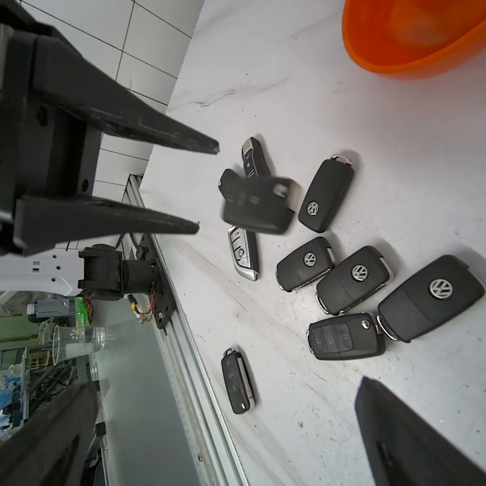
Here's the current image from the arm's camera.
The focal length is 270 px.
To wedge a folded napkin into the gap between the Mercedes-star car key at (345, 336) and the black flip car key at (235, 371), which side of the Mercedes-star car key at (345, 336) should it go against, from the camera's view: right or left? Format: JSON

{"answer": "left"}

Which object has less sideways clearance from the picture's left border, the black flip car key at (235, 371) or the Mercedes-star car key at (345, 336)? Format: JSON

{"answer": "the black flip car key"}

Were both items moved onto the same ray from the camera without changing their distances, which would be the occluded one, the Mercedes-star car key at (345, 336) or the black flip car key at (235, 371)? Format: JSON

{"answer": "the black flip car key"}

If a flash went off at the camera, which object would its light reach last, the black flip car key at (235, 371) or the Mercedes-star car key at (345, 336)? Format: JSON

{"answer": "the black flip car key"}

